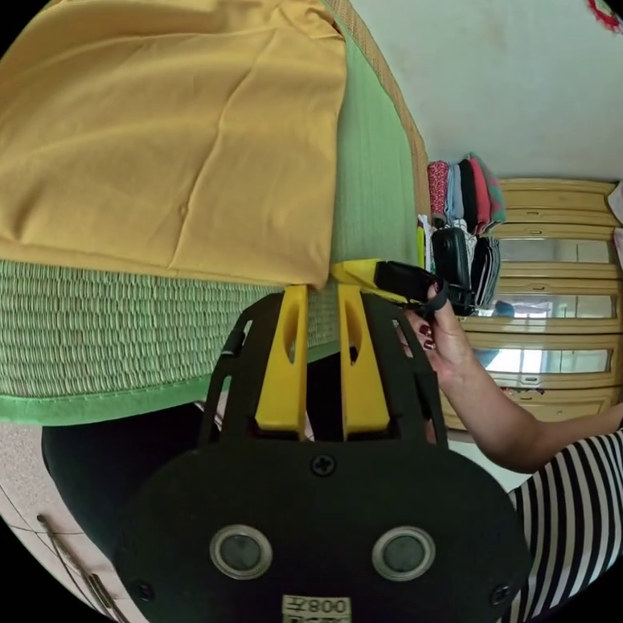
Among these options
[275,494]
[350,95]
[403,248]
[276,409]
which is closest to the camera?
[275,494]

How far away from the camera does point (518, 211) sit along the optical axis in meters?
0.92

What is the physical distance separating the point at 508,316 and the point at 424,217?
3.108 ft

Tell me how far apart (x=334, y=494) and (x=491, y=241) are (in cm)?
122.1

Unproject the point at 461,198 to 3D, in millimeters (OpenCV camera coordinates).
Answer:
(736, -545, 874)

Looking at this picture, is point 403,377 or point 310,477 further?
point 403,377

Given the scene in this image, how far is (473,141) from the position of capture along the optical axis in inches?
30.12

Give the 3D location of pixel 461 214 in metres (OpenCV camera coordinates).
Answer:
(0.729, -0.465, 0.887)

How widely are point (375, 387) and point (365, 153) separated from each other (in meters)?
0.36

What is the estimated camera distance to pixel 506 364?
3.490ft

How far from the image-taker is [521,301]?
3.235ft

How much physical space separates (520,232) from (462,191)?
0.52m

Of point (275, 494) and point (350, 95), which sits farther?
point (350, 95)

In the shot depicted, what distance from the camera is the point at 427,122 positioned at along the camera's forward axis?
2.401 ft

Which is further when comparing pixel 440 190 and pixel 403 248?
pixel 440 190

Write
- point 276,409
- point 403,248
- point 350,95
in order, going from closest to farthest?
1. point 276,409
2. point 350,95
3. point 403,248

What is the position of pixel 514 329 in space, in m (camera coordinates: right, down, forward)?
(1.217, 0.131, 1.018)

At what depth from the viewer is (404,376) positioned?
75 millimetres

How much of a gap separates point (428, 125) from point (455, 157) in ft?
1.10

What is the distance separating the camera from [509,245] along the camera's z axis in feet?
3.30

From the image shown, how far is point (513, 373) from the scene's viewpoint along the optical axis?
1.03m

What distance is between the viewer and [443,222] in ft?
2.95

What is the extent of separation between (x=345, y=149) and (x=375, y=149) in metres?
0.13
